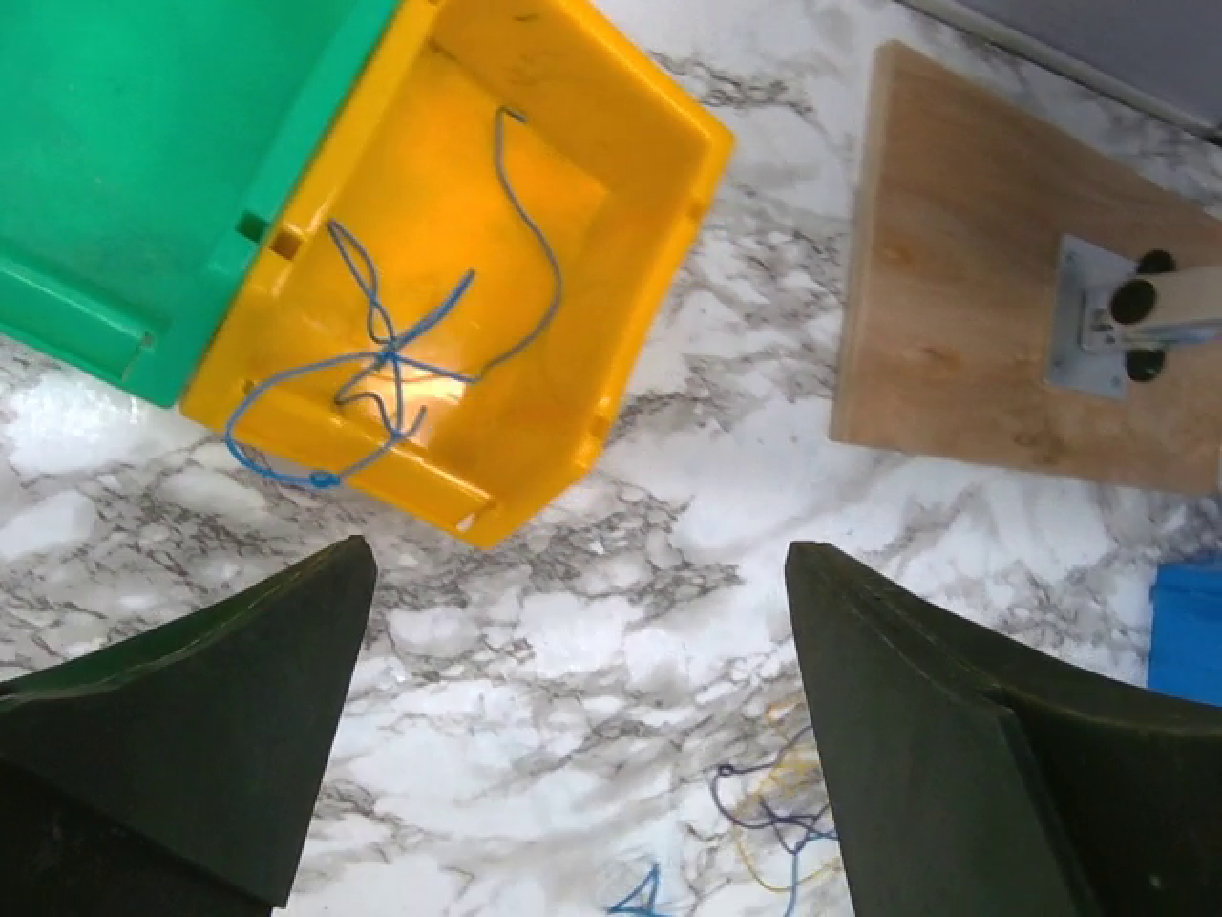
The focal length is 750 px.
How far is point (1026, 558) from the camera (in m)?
0.522
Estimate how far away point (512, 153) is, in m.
0.314
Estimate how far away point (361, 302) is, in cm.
29.0
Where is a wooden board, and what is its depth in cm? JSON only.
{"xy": [974, 186], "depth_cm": 44.4}
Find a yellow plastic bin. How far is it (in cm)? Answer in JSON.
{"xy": [617, 161], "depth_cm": 31.0}
